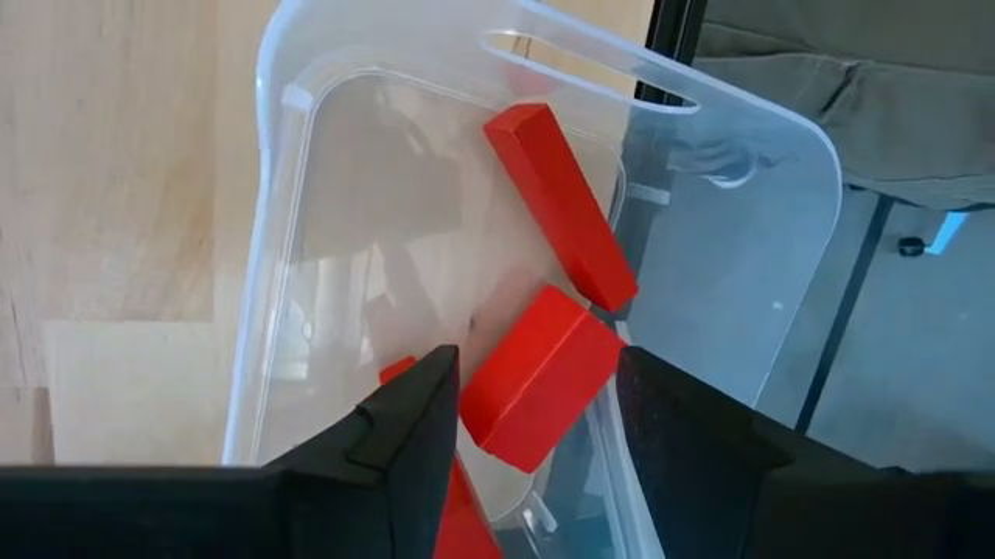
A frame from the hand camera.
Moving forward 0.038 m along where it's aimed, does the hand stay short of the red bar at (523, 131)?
Yes
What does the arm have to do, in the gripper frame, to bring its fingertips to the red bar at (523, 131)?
0.004 m left, 0.047 m up and 0.061 m forward
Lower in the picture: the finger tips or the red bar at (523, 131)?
The finger tips
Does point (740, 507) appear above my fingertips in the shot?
No
